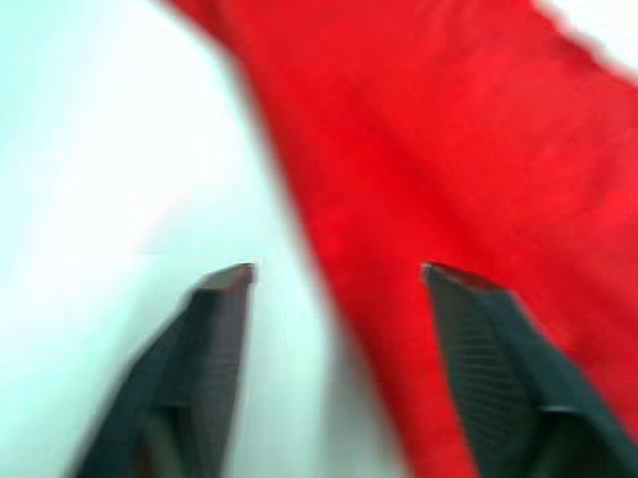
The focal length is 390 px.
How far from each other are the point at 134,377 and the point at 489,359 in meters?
0.06

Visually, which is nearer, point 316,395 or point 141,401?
point 141,401

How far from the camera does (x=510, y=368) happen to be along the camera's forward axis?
0.200 ft

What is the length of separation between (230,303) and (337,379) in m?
0.06

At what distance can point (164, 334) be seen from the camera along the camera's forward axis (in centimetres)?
6.9

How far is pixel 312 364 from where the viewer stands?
12.3 cm

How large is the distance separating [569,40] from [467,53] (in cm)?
8.6

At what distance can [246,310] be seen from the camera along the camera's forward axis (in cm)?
9.3

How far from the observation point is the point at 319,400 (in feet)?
0.39

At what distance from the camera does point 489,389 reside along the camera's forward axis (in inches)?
2.62

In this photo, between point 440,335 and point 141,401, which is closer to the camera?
point 141,401

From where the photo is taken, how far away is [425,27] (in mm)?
253

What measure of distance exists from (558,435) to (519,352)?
0.49 inches

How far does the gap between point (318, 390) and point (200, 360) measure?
2.52 inches

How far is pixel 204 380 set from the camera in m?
0.06

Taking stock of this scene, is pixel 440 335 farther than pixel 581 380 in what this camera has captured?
Yes

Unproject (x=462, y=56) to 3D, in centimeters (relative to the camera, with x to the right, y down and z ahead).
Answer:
(8.8, -11.3, 24.6)

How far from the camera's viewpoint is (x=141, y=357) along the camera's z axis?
6.7 centimetres

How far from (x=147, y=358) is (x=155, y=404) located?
1.0cm

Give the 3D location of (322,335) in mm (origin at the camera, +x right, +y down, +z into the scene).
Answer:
(0, 32, 128)

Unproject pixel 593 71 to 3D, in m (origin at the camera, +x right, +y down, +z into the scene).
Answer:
(0.177, -0.108, 0.255)
